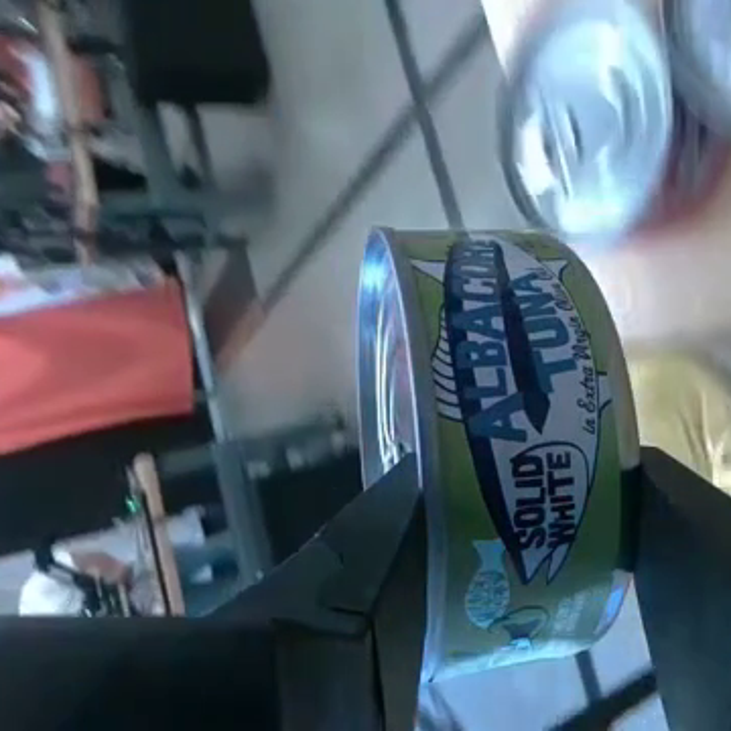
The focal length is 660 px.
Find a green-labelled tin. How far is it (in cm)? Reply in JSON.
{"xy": [494, 392], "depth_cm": 9.2}
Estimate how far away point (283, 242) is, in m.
3.07
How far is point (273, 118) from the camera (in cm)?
290.1
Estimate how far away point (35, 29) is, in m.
3.01
